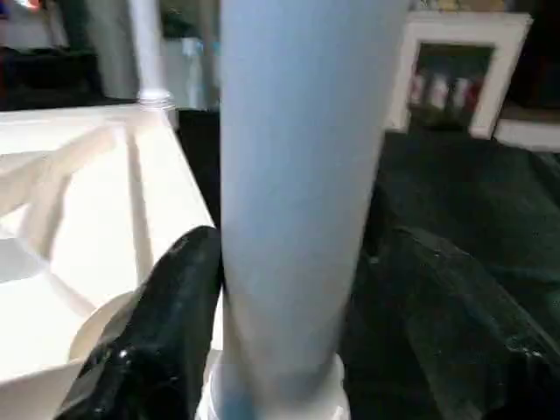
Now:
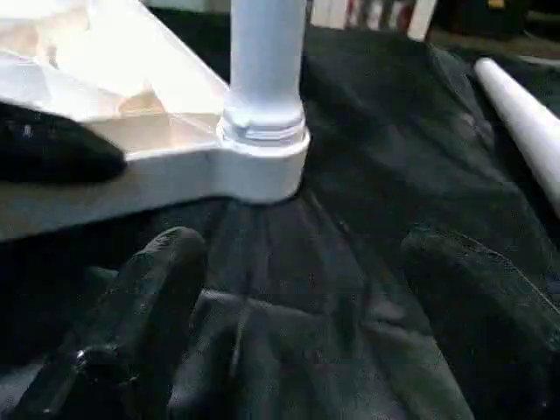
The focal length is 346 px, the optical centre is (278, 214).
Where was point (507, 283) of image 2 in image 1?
on the gripper
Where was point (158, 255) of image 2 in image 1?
on the gripper
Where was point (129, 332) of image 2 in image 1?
on the gripper
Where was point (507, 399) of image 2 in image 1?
on the gripper
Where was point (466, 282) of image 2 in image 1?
on the gripper
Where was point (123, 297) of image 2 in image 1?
on the gripper
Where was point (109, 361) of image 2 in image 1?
on the gripper
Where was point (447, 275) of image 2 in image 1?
on the gripper
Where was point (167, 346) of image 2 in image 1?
on the gripper
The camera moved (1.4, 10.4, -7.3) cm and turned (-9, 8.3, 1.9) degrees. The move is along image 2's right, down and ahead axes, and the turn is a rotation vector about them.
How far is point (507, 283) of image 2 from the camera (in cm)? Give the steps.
In image 1: it moves with the camera, so can't triangulate
Depth ≈ 7.0 cm
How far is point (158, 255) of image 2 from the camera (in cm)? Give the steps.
In image 1: it moves with the camera, so can't triangulate
Depth ≈ 8.1 cm
